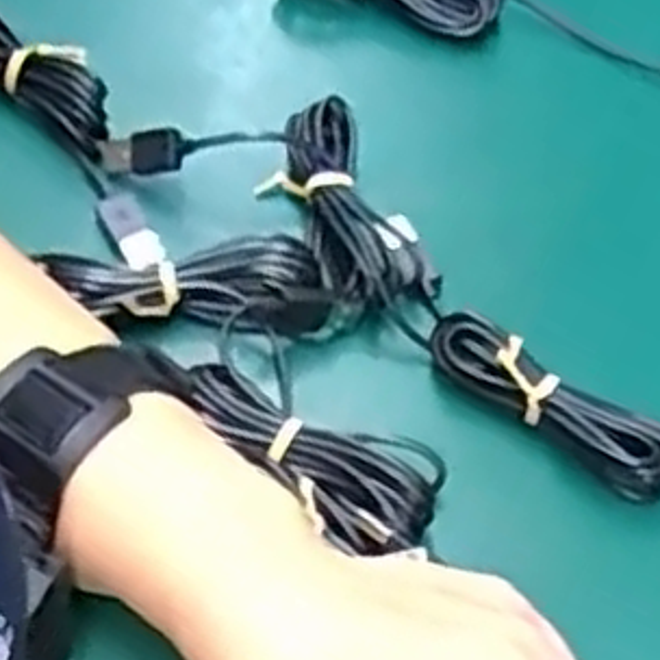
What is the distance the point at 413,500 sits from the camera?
0.426 meters

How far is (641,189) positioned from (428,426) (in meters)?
0.144

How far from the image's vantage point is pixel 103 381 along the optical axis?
383mm

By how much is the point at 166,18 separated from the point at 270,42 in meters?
0.050

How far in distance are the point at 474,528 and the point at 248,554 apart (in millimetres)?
114

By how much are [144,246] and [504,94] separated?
0.164m

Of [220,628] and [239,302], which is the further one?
[239,302]

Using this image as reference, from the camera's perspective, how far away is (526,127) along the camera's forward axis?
55.5cm

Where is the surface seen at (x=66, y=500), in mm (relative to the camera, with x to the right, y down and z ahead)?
(-70, 45, 367)

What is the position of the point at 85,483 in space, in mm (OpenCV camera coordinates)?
(-64, 40, 365)

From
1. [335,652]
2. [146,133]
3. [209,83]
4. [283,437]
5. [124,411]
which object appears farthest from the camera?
[209,83]

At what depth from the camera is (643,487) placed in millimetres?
440

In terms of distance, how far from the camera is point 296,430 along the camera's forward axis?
436mm

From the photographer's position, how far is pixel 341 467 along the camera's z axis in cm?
42.8

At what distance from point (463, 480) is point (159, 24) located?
0.246 metres

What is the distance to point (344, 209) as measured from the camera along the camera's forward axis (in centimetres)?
49.1

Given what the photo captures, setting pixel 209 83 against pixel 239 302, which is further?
pixel 209 83

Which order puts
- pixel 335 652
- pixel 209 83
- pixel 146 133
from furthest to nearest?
pixel 209 83 > pixel 146 133 > pixel 335 652

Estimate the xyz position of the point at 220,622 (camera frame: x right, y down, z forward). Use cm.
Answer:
(-2.8, 7.4, 34.7)

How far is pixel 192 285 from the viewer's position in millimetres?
471

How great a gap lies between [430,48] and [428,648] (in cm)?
29.2

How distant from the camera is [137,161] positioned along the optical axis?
50.5cm
